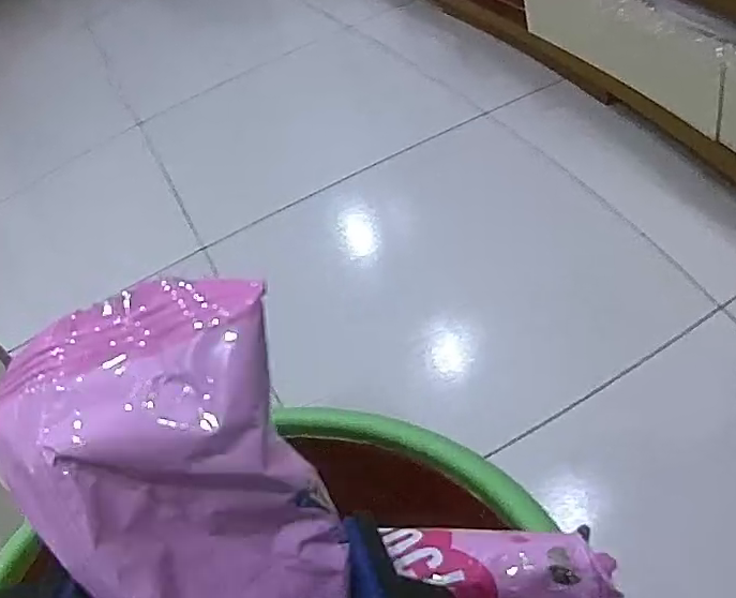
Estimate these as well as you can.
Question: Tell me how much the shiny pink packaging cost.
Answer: Can't tell from the photo

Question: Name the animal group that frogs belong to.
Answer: Frogs are amphibians.

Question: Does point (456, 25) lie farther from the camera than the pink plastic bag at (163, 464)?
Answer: Yes.

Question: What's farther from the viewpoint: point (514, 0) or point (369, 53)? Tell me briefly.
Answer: Of point (514, 0) and point (369, 53), the more remote from the camera is point (369, 53).

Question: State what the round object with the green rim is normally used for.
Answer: Holding or collecting things

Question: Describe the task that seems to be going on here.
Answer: Handling a pink bag over a green-rimmed container

